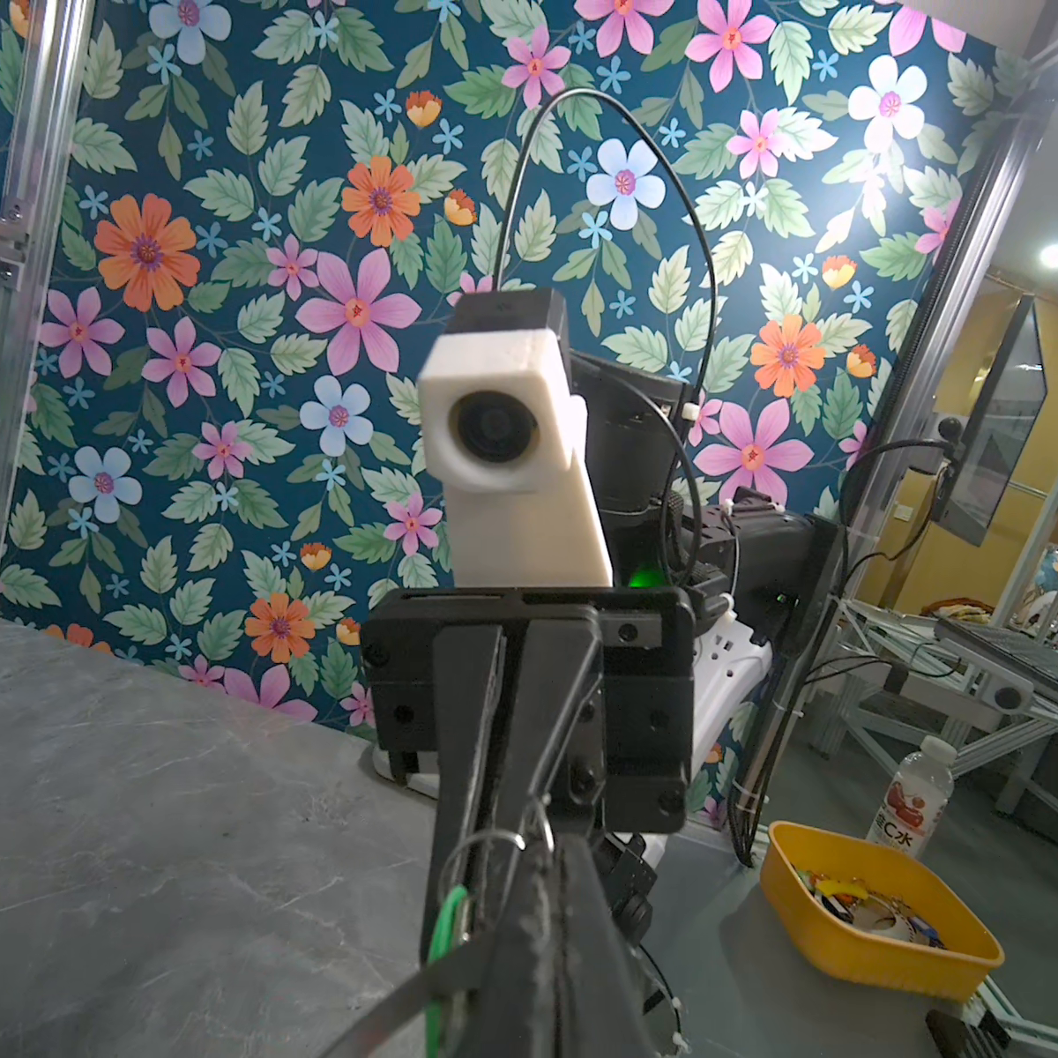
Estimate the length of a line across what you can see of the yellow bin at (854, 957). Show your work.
True span ≈ 25.5 cm
Edge pixels: (762, 887), (1000, 946)
Apparent span = √((1000 − 762)² + (946 − 887)²) = 245 px
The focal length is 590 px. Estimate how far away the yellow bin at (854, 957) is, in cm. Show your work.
Distance from the camera = focal length × true span ÷ apparent span = 590 × 25.5 ÷ 245 = 61.4 cm
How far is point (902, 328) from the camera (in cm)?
69.8
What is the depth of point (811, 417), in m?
0.72
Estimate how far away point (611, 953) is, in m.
0.07
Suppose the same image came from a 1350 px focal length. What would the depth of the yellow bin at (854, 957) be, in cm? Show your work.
Distance from the camera = focal length × true span ÷ apparent span = 1350 × 25.5 ÷ 245 = 140.5 cm
